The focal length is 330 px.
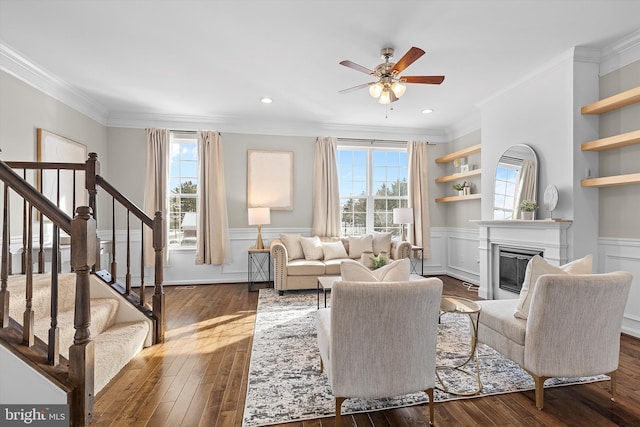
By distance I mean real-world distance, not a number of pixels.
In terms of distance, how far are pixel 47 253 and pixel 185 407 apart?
8.19ft

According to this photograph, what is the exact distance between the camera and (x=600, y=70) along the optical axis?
3.47 meters

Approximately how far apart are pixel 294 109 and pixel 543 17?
10.9ft

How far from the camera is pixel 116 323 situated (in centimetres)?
294

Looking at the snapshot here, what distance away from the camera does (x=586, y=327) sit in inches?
76.3

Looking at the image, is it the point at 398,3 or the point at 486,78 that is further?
the point at 486,78

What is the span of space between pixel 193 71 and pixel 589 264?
4.25m

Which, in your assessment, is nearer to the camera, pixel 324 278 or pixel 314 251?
pixel 324 278

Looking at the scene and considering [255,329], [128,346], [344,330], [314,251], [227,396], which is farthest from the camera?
[314,251]

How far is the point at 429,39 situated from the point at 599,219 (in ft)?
8.57

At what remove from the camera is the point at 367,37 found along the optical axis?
122 inches

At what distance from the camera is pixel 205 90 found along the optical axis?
4.43 metres

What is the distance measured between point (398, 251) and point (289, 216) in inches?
80.2

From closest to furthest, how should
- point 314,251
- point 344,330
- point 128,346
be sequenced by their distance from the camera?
1. point 344,330
2. point 128,346
3. point 314,251

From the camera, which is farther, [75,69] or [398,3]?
[75,69]

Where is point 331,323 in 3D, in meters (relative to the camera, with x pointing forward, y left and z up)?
(1.70, -0.06, -0.58)

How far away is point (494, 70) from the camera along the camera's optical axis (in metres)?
3.82

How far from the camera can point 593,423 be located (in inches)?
73.1

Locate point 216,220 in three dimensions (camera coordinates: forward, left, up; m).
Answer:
(5.54, 1.76, -0.12)

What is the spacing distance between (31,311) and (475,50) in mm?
4174

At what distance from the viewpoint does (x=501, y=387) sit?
2.23 metres

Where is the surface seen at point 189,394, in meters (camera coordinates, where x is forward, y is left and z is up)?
(2.18, 0.87, -1.21)

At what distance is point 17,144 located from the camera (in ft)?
11.5
